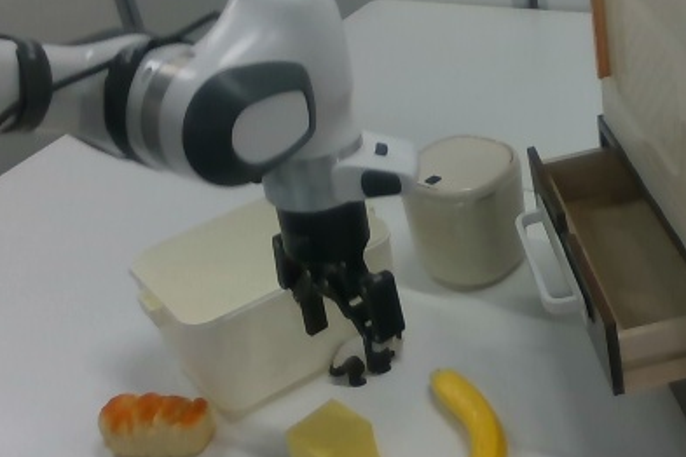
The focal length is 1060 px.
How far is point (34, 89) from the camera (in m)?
0.736
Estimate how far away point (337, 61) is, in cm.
81.3
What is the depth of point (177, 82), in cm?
73.7
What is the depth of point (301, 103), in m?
0.777
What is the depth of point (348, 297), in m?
0.916
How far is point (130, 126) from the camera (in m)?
0.761
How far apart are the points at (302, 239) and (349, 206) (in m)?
0.048
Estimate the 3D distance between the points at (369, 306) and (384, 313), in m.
0.015
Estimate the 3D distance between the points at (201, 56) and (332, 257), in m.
0.210
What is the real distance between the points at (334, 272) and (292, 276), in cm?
9.5
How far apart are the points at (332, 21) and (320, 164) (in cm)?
11.2
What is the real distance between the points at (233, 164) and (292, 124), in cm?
5.5
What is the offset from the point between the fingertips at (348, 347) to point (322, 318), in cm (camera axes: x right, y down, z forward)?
-2.8, -2.6, 2.5
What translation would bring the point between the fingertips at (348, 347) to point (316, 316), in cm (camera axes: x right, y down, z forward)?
-3.2, -2.8, 1.9
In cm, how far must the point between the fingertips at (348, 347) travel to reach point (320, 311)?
4.8
